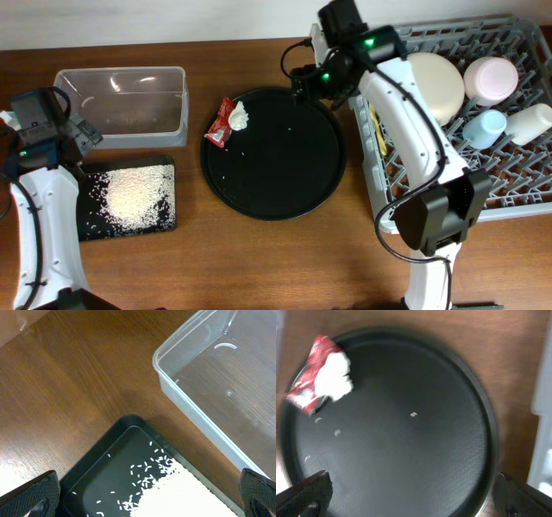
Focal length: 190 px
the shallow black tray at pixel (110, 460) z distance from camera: 29.4 centimeters
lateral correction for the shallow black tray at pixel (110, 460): left
